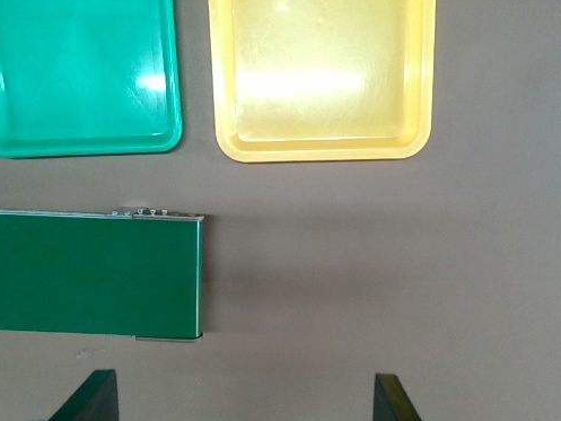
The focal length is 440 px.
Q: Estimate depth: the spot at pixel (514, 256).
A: Depth: 23.3 inches.
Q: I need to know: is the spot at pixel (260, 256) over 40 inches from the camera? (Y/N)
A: N
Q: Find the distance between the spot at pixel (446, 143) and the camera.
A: Its depth is about 22.3 inches.
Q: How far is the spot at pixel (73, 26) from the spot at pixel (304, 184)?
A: About 13.6 inches, straight-line.
